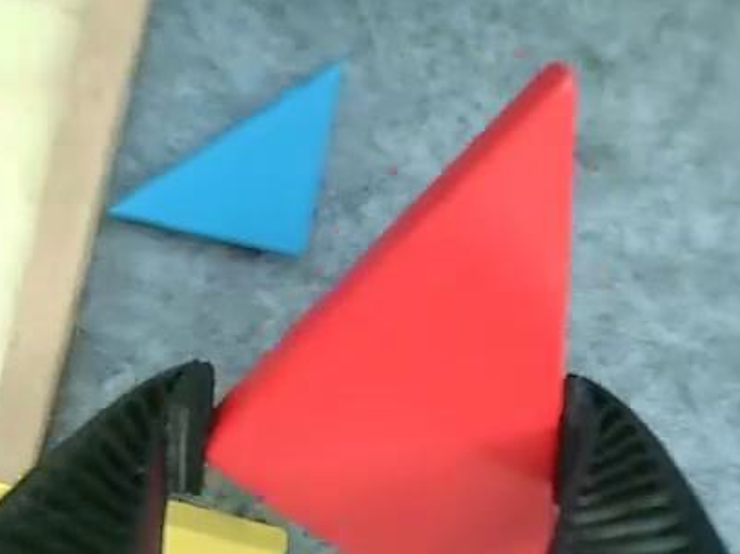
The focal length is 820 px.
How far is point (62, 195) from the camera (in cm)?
14.1
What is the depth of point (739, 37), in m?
0.140
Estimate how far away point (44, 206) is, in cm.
14.2
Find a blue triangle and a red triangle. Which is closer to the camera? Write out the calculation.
Blue triangle: pixel (246, 183), depth ≈ 14.1 cm
Red triangle: pixel (427, 379), depth ≈ 11.3 cm
Compare the depths: 11.3 < 14.1
Closer: red triangle
